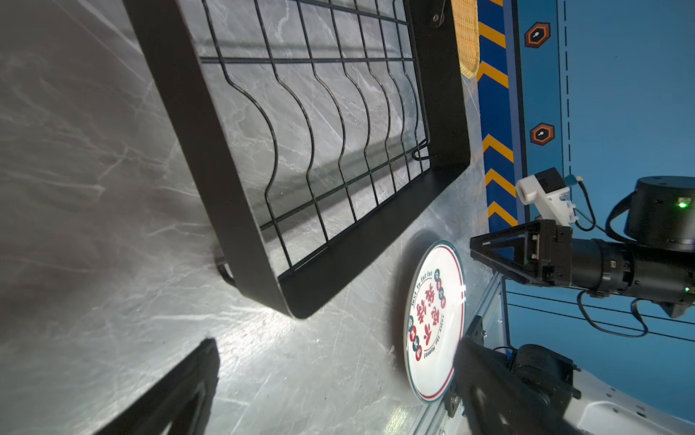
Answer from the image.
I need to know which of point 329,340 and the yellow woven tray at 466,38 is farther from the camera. the yellow woven tray at 466,38
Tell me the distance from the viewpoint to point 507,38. ~0.563 m
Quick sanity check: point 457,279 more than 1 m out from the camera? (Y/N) N
